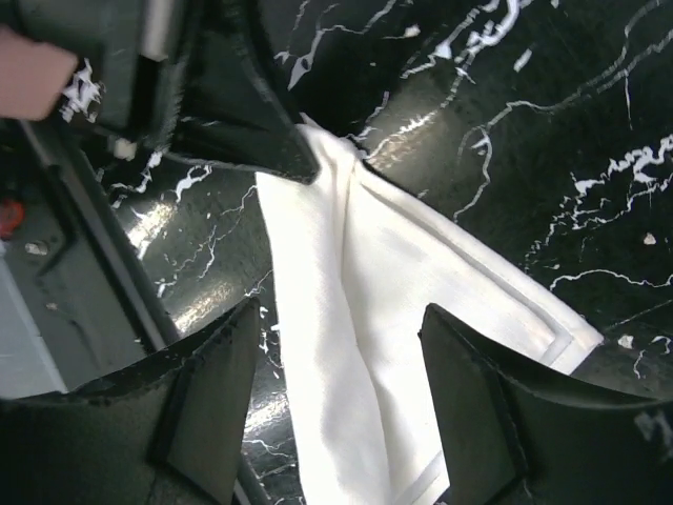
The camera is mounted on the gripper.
What's the depth to the surface at (42,349)?
a. 8.7 inches
b. 15.5 inches
b
Do you think the surface at (148,398) or the surface at (283,432) is closer to the camera?
a. the surface at (283,432)
b. the surface at (148,398)
b
Which sits further from the lens, the surface at (262,141) or the surface at (315,24)?
a. the surface at (315,24)
b. the surface at (262,141)
a
Depth to the surface at (216,26), please.
a. 6.4 inches
b. 11.2 inches
a
Work out how far the surface at (148,398) is from the surface at (620,351).
a. 14.0 inches
b. 8.3 inches
b
Tell me how far into the scene the surface at (620,351) sits, measured from the camera.
a. 12.1 inches
b. 7.7 inches
b
For the log: distance between the surface at (42,349) and the surface at (216,26)?
a. 4.0 inches
b. 14.9 inches
c. 7.7 inches
d. 28.6 inches
b
